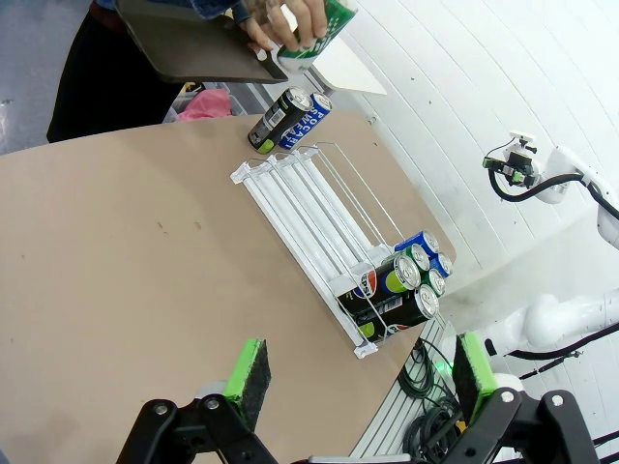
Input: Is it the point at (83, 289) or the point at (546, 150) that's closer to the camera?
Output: the point at (83, 289)
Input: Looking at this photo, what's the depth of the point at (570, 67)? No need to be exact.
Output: 1.36 meters
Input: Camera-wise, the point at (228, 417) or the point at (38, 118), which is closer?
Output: the point at (228, 417)
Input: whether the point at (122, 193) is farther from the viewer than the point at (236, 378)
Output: yep
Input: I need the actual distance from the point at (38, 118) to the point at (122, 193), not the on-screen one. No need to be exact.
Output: 1.38 meters
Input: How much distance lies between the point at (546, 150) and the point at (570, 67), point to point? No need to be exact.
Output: 0.51 meters
